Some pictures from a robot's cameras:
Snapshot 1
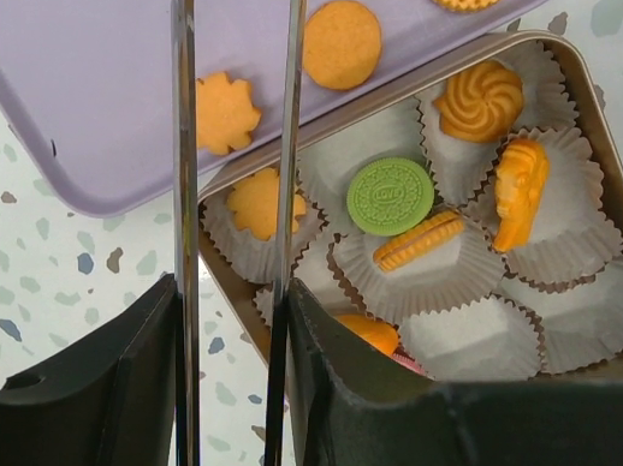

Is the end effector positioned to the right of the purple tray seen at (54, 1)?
Yes.
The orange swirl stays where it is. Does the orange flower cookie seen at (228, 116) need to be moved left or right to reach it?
Right.
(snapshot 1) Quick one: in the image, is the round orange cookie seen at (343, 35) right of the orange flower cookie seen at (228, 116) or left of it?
Right.
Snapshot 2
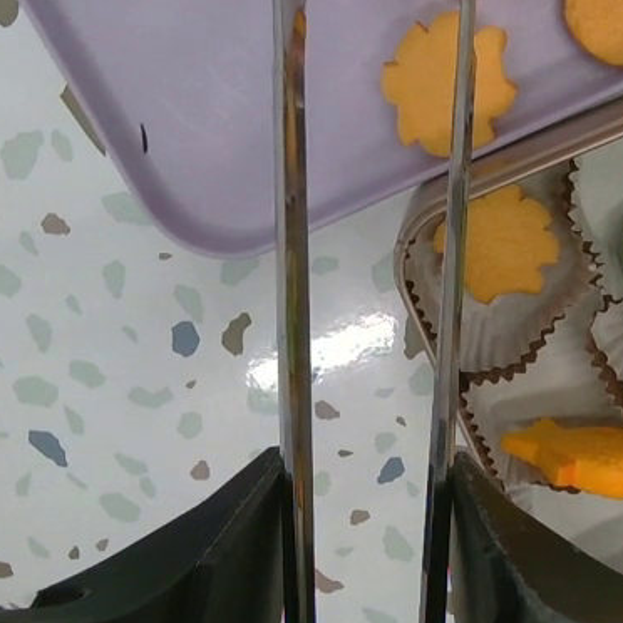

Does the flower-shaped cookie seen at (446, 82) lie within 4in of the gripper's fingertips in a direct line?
No.
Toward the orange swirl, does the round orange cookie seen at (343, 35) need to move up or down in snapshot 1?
Down.
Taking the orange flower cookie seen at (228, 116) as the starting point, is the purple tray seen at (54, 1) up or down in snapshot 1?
Up.
